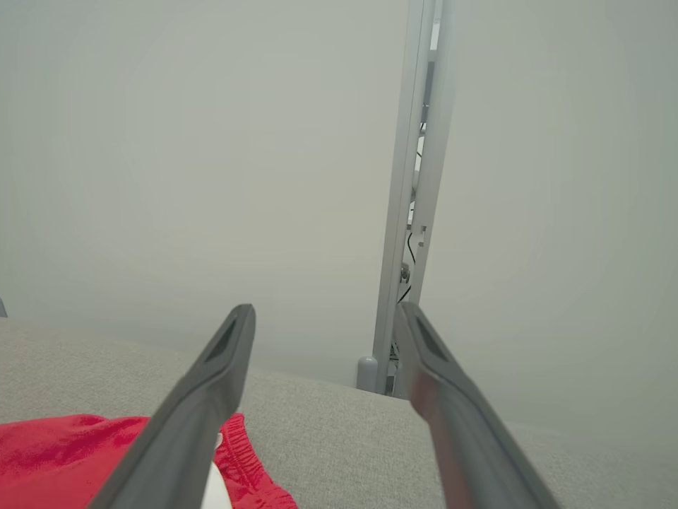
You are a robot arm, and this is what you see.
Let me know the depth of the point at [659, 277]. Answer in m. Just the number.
0.511
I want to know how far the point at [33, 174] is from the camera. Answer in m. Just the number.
0.687
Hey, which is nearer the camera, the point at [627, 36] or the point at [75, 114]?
point at [627, 36]
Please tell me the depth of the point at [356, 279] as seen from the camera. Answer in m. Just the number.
0.616
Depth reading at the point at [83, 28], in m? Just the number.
0.587
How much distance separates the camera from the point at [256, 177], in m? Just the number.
0.602
